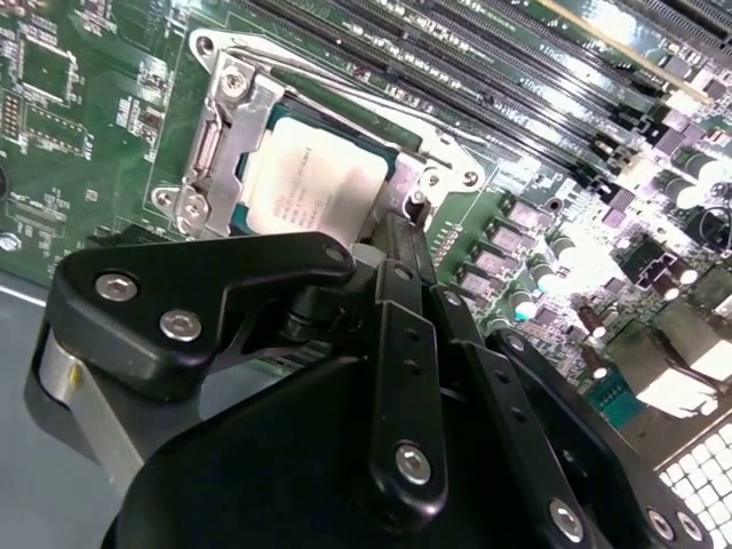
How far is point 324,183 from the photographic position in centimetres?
15.1

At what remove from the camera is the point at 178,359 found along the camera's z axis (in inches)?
2.64

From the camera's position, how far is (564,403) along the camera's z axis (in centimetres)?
10.2

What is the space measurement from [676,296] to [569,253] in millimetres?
43

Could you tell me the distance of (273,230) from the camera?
160 millimetres

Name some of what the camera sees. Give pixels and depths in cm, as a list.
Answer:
- motherboard [70,136]: 15.4 cm
- cpu [315,184]: 15.1 cm

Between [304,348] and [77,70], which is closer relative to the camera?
[304,348]

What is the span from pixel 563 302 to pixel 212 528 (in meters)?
0.161

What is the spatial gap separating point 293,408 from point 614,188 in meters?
0.119

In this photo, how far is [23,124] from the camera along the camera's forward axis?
15.3 centimetres

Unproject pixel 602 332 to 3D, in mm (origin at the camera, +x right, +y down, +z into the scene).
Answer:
(90, 23, 171)

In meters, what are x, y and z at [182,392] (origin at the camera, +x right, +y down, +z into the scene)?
(-0.029, 0.019, 0.072)

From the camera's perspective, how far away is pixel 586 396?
0.204 metres

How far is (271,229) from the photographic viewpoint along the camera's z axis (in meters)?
0.160

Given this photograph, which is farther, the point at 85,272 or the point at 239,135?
the point at 239,135

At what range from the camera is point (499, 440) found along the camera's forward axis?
0.248 feet

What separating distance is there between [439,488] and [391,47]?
0.392 feet

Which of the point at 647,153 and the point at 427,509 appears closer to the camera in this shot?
the point at 427,509
